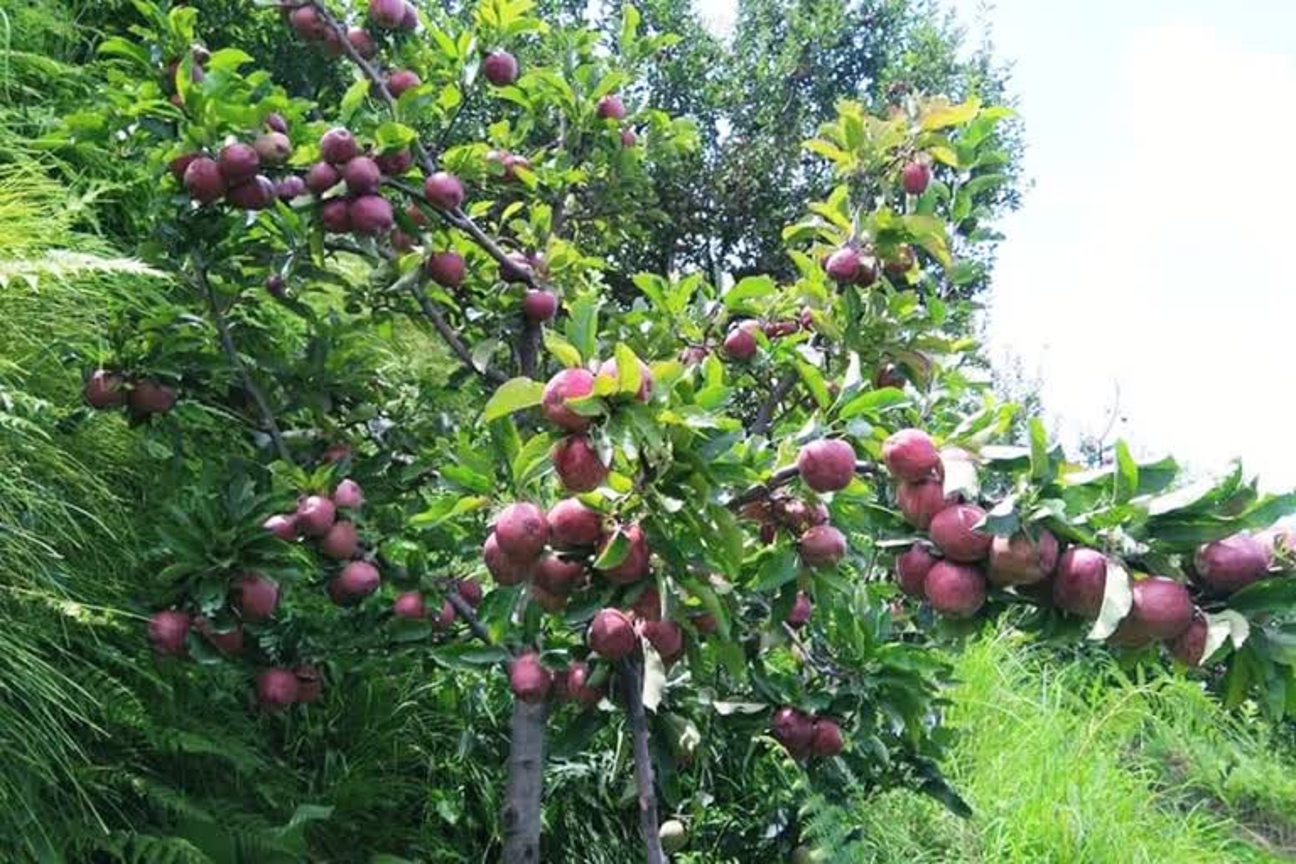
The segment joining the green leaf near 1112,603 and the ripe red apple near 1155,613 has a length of 0.06 meters.
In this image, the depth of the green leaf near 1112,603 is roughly 1.45 meters.
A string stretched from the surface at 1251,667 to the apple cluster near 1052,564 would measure 0.20 meters.
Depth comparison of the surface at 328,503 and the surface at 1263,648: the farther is the surface at 328,503.
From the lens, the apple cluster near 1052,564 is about 1.52 meters away.
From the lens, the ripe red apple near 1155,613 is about 1.48 meters away.
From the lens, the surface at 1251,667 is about 1.51 meters away.
